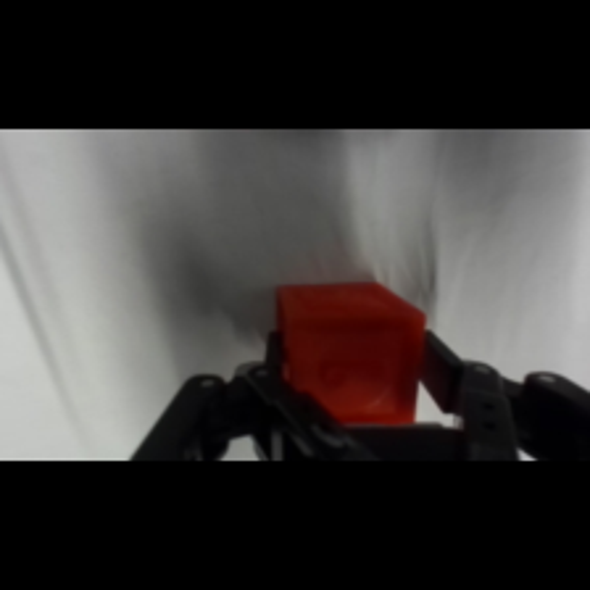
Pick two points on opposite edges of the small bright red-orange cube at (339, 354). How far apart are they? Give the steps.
Real size ≈ 6.1 cm
Edges: (280, 354), (422, 354)
Size in the image = 422 - 280 = 142 px
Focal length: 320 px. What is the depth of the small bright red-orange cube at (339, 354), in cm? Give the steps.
Distance = focal length * real size / size in the image = 320 * 6.1 / 142 = 13.7 cm
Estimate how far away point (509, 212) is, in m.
0.163
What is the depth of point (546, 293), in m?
0.178
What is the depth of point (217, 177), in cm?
14.6
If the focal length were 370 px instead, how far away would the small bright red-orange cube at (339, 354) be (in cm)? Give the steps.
Distance = focal length * real size / size in the image = 370 * 6.1 / 142 = 15.9 cm
